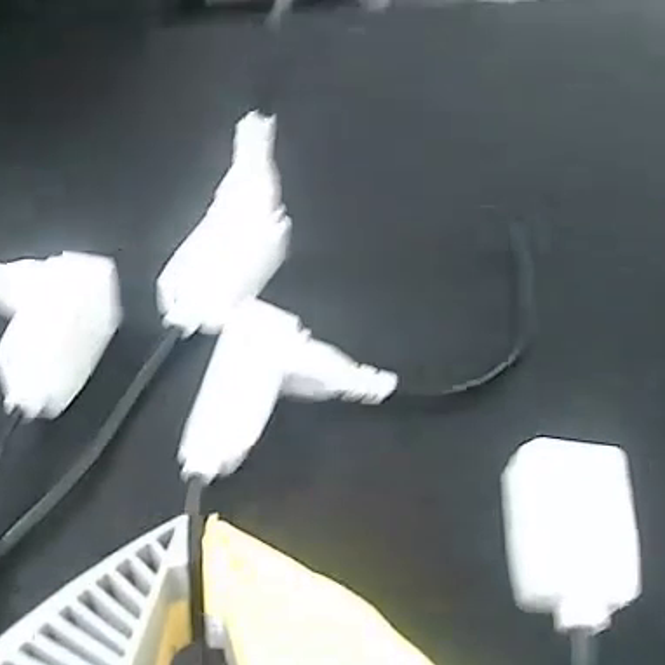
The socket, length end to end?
5.8 cm.
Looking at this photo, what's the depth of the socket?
23.1 cm.
